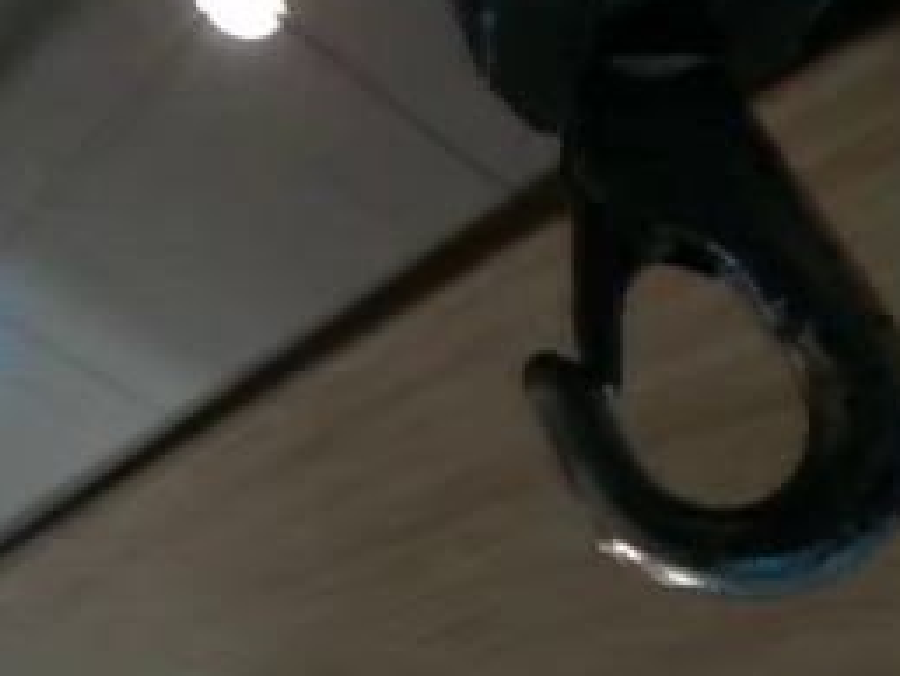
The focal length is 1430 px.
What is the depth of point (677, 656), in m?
0.20
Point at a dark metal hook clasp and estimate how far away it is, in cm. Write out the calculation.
Position in the image: (677, 173)
Edge pixels: (565, 150), (838, 574)
Apparent span = sqrt((838 - 565)**2 + (574 - 150)**2) = 504 px
Actual span ~ 3.2 cm
Depth = focal length * actual span / apparent span = 1430 * 3.2 / 504 = 9.1 cm
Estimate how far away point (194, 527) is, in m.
0.20
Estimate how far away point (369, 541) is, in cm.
18.9
